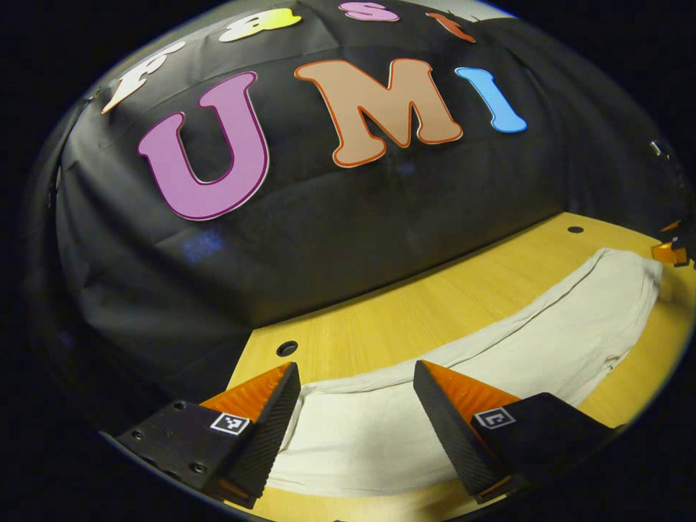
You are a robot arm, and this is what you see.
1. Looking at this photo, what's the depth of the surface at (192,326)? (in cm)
47
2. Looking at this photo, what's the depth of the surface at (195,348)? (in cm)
48
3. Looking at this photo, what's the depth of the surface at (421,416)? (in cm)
20
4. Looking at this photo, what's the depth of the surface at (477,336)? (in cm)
28
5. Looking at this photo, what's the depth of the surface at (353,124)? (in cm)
37
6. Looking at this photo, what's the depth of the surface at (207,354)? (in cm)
50
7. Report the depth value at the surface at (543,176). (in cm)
48
